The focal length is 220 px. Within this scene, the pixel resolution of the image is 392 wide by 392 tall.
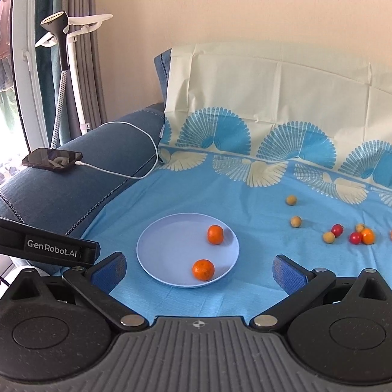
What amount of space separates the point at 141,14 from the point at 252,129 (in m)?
0.76

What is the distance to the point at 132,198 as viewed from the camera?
0.59 metres

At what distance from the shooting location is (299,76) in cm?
60.7

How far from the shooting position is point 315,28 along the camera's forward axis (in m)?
0.56

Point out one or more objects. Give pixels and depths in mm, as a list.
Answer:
- black phone [53,159]: 443 mm
- pale blue plate [172,241]: 463 mm
- garment steamer [63,61]: 667 mm

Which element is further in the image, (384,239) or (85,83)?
(85,83)

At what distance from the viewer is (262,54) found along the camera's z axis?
62.0 cm

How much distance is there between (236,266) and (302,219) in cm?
22.7

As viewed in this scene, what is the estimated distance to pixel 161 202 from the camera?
58.3 cm

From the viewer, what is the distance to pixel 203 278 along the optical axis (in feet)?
1.22

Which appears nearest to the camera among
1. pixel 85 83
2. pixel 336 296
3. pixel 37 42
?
pixel 336 296

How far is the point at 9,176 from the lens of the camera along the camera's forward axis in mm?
1769

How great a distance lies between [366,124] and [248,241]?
1.910ft

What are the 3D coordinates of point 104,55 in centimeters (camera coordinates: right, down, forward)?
(-47.5, -73.2, 94.5)

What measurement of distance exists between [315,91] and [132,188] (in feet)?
2.14

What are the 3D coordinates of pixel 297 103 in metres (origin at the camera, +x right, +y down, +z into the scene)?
(0.328, -0.303, 0.644)

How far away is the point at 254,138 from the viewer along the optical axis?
2.397 feet

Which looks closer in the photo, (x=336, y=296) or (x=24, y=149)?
(x=336, y=296)
